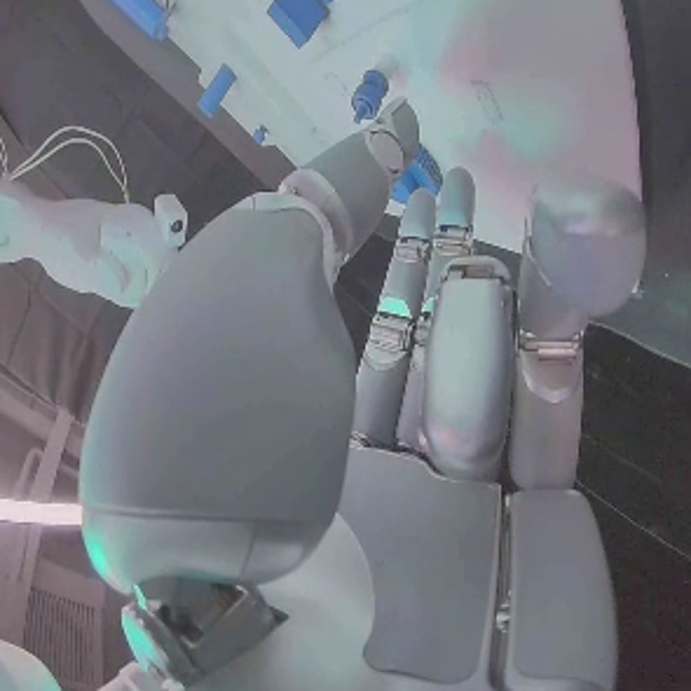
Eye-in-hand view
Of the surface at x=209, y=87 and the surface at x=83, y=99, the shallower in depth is the surface at x=209, y=87.
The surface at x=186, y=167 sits 1157 millimeters from the camera.
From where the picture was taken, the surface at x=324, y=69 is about 160 millimeters away.
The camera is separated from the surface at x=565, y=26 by 62 millimeters.
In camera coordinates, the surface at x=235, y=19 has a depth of 162 millimeters.
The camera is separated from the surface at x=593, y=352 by 557 millimeters.
